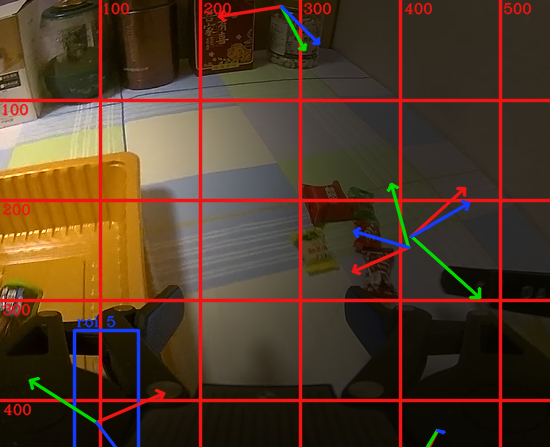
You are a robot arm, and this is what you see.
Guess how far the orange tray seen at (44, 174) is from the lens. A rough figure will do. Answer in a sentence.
Along the camera's viewing axis, the orange tray seen at (44, 174) is 27 centimetres out.
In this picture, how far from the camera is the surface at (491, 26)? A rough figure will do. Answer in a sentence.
The z-distance from the camera to the surface at (491, 26) is 35 centimetres.
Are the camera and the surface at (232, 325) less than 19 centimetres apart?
nope
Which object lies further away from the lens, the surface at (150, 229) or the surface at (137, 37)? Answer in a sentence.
Checking the surface at (150, 229) against the surface at (137, 37), the farther from the camera turns out to be the surface at (137, 37).
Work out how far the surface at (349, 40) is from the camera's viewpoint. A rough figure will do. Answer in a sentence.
Along the camera's viewing axis, the surface at (349, 40) is 65 centimetres out.
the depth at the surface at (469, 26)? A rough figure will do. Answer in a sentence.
Relative to the camera, the surface at (469, 26) sits at a depth of 38 centimetres.
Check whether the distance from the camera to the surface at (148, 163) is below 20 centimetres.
nope
